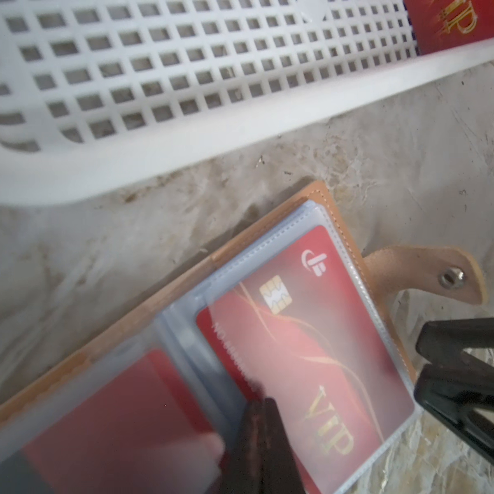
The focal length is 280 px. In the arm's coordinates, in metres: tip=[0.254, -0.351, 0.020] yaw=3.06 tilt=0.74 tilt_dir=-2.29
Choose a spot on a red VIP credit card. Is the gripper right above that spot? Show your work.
Red VIP credit card: at (291, 333)
Spot straight below the gripper: (251, 405)
Offset right in the image ≈ 0.009 m
Offset up in the image ≈ 0.026 m
Image right, in the arm's axes = (cos(yaw), sin(yaw)) = (cos(3.06), sin(3.06)) = (-0.997, 0.082)
Image up, in the arm's axes = (-sin(yaw), cos(yaw)) = (-0.082, -0.997)
Move = offset right × image right + offset up × image up = 0.009 × (-0.997, 0.082) + 0.026 × (-0.082, -0.997) = (-0.011, -0.025) m
Goal = tip + move = (0.254, -0.351) + (-0.011, -0.025) = (0.243, -0.376) m
Length of the move = √((-0.011)² + (-0.025)²) = 0.027 m
Lined up (within 0.02 m)? 0.027 ≥ 0.02, so no
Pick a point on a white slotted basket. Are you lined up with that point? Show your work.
White slotted basket: at (36, 101)
Spot straight below the gripper: (251, 405)
Offset right in the image ≈ -0.067 m
Offset up in the image ≈ 0.088 m
Image right, in the arm's axes = (cos(yaw), sin(yaw)) = (cos(3.06), sin(3.06)) = (-0.997, 0.082)
Image up, in the arm's axes = (-sin(yaw), cos(yaw)) = (-0.082, -0.997)
Move = offset right × image right + offset up × image up = -0.067 × (-0.997, 0.082) + 0.088 × (-0.082, -0.997) = (0.060, -0.093) m
Goal = tip + move = (0.254, -0.351) + (0.060, -0.093) = (0.314, -0.444) m
Length of the move = √(0.060² + (-0.093)²) = 0.111 m
Lined up (within 0.02 m)? 0.111 ≥ 0.02, so no
